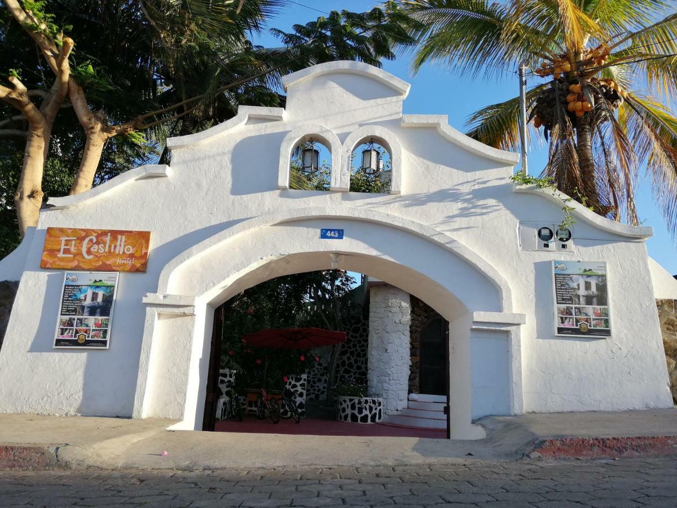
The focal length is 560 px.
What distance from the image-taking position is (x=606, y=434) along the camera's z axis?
6059 millimetres

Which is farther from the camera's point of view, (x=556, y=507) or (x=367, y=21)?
(x=367, y=21)

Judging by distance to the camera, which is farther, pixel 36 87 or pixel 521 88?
pixel 36 87

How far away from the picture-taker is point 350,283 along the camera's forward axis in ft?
58.0

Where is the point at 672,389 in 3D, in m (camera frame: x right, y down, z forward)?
(4.92, 2.00, 8.31)

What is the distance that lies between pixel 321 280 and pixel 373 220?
9.10 metres

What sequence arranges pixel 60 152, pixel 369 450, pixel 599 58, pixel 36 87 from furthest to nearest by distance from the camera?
pixel 60 152
pixel 36 87
pixel 599 58
pixel 369 450

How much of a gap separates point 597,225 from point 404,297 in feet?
23.3

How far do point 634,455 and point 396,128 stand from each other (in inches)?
210

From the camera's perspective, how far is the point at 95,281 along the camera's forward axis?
312 inches

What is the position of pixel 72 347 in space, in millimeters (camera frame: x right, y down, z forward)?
(-3628, 1281, 7691)

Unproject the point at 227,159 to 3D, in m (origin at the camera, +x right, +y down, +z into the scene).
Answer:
(-1.67, -1.42, 8.47)

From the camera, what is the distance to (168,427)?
274 inches

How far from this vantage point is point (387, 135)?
27.8 ft

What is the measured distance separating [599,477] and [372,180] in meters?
10.1

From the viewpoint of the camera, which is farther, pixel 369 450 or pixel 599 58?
pixel 599 58

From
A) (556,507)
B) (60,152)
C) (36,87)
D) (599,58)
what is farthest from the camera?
(60,152)

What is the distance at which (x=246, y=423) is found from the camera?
13219mm

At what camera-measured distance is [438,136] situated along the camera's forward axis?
8656 millimetres

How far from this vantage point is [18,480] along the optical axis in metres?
4.90

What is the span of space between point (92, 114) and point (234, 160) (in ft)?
14.1

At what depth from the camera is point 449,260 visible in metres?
8.09

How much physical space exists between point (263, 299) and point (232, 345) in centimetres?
290
